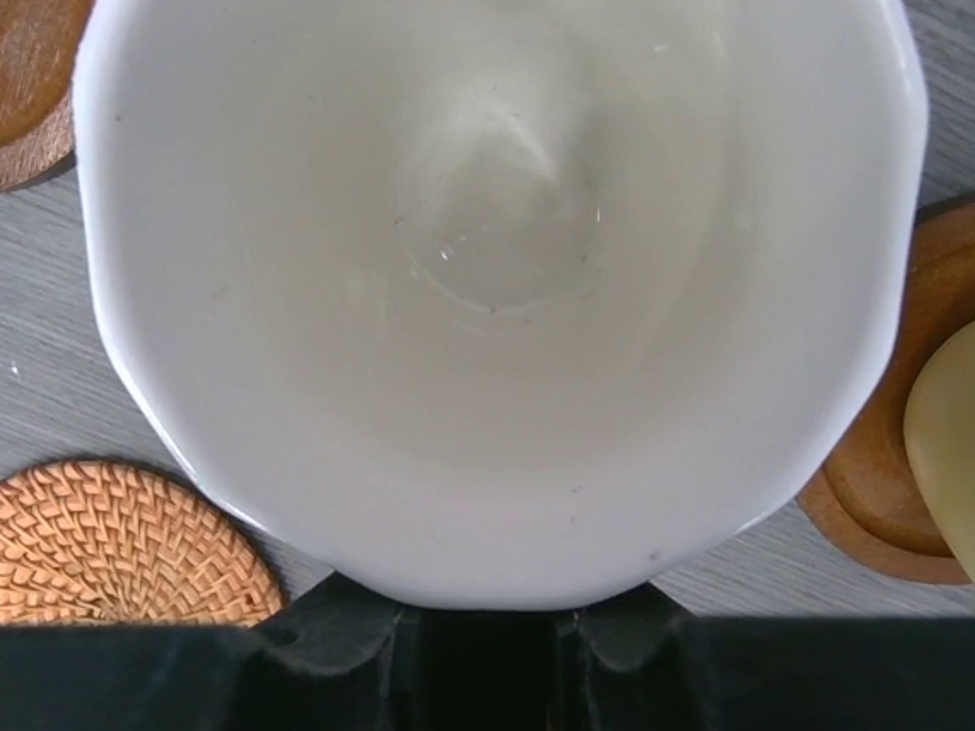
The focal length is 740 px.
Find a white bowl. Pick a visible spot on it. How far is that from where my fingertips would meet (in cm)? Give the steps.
Where the fingertips would meet: pixel (493, 502), depth ≈ 14.9 cm
White bowl: pixel (641, 241), depth ≈ 10.5 cm
Ahead = object depth − fingertip depth = 10.5 − 14.9 = -4.4 cm
Right of the fingertips ≈ 2.2 cm
Down from the fingertips ≈ -4.2 cm
Distance = √(ahead² + right² + down²) = √((-4.4)² + 2.2² + (-4.2)²) = 6.5 cm
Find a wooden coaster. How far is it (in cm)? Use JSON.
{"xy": [87, 543], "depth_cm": 22.0}
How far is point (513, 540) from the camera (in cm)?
8.4
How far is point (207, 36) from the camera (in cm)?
7.5
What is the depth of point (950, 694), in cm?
3.2
